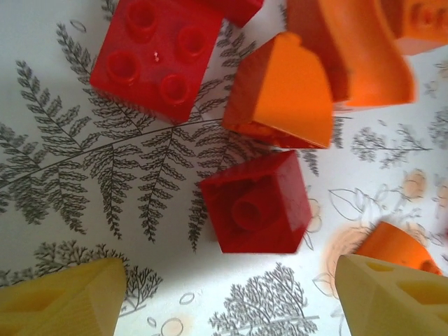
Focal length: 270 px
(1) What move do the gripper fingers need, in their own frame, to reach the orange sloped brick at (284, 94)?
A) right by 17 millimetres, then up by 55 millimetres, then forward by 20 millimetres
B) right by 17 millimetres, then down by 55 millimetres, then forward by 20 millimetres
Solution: A) right by 17 millimetres, then up by 55 millimetres, then forward by 20 millimetres
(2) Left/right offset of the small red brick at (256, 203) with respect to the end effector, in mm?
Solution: right by 9 millimetres
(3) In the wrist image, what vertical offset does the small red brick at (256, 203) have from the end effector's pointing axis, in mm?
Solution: up by 17 millimetres
